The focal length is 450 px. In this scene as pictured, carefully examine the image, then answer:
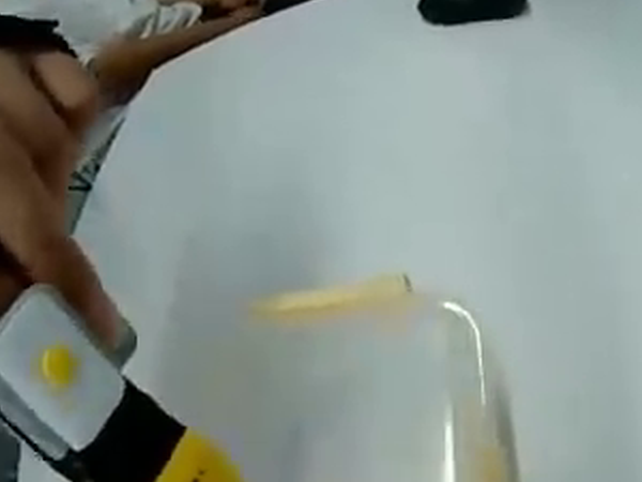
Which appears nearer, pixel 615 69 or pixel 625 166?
pixel 625 166

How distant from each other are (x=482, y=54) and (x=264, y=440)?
0.319 meters

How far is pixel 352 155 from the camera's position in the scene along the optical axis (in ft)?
1.026

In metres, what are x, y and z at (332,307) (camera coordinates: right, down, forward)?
(0.006, 0.037, 0.250)

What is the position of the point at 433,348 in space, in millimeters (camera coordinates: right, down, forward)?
(55, 53, 214)

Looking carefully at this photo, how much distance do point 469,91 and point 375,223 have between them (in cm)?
13.0

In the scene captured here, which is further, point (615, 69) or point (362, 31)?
point (362, 31)

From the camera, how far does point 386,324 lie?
23.2 cm

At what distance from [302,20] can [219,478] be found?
49.4 centimetres

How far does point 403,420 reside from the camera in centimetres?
20.0

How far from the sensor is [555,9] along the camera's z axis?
337 mm

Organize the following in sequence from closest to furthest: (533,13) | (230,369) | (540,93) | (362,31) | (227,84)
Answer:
1. (230,369)
2. (540,93)
3. (533,13)
4. (362,31)
5. (227,84)

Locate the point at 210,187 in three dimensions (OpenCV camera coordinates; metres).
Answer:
(-0.090, -0.045, 0.359)

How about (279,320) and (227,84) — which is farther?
(227,84)

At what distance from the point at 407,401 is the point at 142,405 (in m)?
0.149

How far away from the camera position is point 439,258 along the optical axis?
0.786ft

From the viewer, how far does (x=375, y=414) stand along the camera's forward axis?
20.7cm

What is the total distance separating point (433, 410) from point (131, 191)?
0.350 metres

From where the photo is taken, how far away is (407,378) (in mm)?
211

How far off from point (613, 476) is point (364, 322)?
0.486 feet

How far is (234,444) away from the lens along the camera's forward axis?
0.230 metres

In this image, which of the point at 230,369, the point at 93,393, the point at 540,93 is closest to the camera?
the point at 93,393

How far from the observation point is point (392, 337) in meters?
0.226
